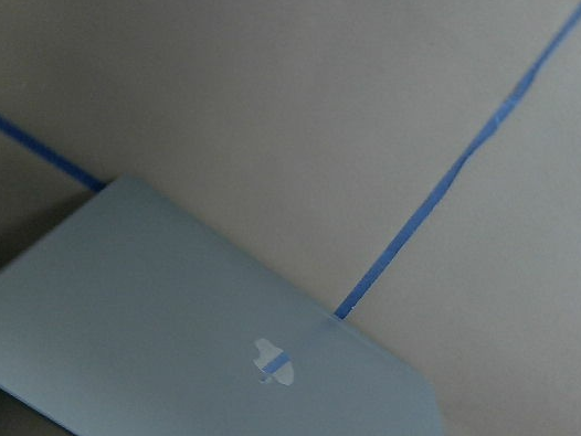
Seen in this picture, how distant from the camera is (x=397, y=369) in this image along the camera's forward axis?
413 mm

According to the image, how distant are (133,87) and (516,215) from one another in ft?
1.007

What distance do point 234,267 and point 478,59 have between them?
23.2cm

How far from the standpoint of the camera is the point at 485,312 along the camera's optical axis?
0.424 metres

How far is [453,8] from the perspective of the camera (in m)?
0.365

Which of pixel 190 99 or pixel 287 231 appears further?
pixel 287 231

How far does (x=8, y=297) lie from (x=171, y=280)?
101 millimetres

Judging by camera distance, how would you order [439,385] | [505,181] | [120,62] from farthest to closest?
1. [439,385]
2. [505,181]
3. [120,62]

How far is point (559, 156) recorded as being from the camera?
0.394 meters

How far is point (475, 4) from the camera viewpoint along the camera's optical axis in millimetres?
365

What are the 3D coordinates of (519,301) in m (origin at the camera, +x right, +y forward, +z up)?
(0.186, 0.423, -0.068)

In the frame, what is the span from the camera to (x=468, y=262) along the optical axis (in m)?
0.413

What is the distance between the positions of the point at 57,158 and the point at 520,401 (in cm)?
42.7

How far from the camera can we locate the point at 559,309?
42.5cm

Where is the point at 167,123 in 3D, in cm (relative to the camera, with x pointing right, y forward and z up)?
(-9.1, 37.8, 7.0)

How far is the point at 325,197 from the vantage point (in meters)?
0.396

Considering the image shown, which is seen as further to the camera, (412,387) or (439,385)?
(439,385)

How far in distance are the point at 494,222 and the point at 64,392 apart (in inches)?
12.89

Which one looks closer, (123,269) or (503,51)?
(123,269)

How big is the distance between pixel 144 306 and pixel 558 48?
336mm

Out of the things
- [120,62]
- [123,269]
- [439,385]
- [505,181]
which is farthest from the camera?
[439,385]

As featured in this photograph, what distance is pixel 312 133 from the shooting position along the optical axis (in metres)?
0.383

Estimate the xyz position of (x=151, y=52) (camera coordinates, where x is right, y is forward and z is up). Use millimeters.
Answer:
(-100, 365, 119)
